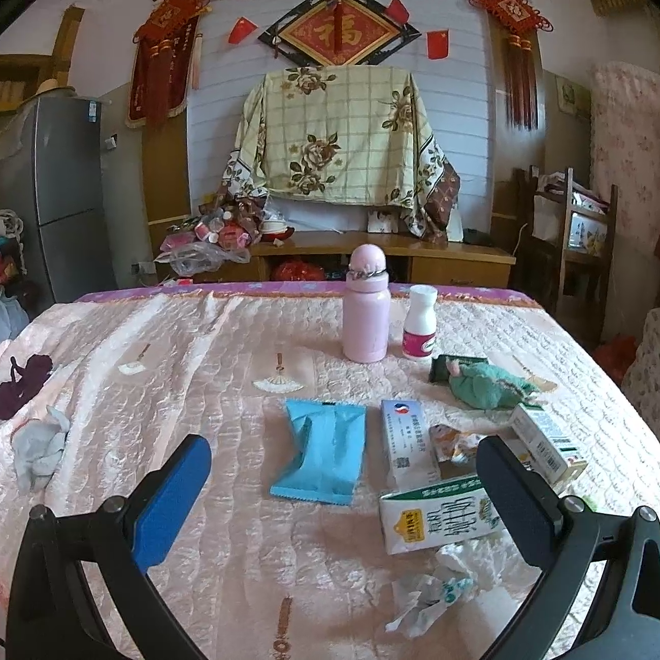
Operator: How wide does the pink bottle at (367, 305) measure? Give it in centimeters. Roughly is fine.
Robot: Looks like 7 cm.
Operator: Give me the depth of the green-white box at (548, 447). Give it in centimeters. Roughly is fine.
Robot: About 25 cm from the camera.
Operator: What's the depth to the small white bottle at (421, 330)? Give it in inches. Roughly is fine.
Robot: Estimated at 17 in.
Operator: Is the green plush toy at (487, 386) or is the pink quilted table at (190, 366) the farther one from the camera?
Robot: It's the pink quilted table.
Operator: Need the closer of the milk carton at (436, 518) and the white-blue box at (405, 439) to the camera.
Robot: The milk carton is closer.
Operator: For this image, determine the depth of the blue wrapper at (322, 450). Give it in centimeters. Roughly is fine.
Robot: It's roughly 28 cm from the lens.
